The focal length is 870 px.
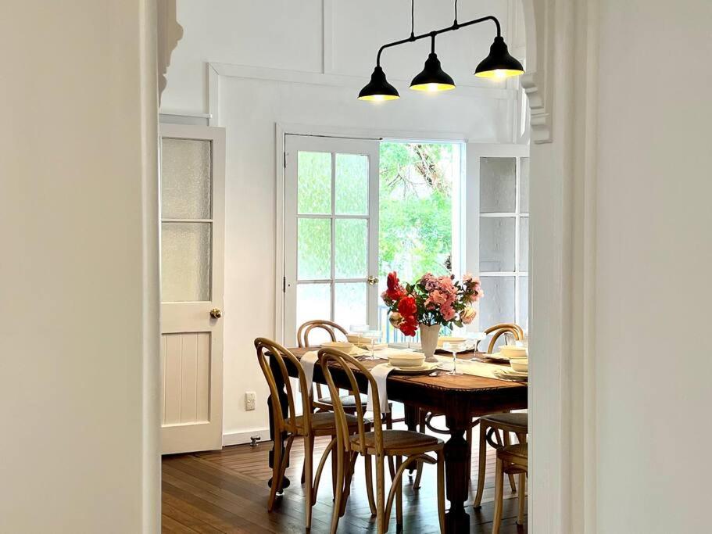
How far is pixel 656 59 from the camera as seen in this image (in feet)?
7.49

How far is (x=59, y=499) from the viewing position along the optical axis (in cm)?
171

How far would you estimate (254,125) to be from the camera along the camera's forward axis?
6121 millimetres

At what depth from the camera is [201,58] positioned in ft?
19.5

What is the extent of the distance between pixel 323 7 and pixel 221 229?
184 centimetres

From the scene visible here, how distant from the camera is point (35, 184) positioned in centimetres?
170

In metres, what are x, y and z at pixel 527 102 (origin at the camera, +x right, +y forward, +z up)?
(1.36, 6.88, 1.31)

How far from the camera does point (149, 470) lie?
1810 mm

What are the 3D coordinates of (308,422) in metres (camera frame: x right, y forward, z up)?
(-0.24, 4.37, -0.78)

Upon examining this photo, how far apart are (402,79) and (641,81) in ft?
14.3

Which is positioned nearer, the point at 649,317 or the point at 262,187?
the point at 649,317

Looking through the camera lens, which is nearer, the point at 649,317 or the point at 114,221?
the point at 114,221

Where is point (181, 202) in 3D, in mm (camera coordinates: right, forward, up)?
(-1163, 5781, 428)

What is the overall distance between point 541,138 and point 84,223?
1.46 m

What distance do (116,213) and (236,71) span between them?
4.43 m

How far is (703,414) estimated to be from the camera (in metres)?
2.13

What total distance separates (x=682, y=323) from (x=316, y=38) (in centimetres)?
463

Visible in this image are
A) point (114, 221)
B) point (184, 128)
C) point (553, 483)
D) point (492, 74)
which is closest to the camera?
point (114, 221)

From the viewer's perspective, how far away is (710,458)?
6.92ft

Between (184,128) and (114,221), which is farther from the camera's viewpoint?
(184,128)

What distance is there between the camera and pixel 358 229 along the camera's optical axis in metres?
6.55

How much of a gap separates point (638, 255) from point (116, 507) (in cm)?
148

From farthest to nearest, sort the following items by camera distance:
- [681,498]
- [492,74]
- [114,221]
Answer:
[492,74]
[681,498]
[114,221]
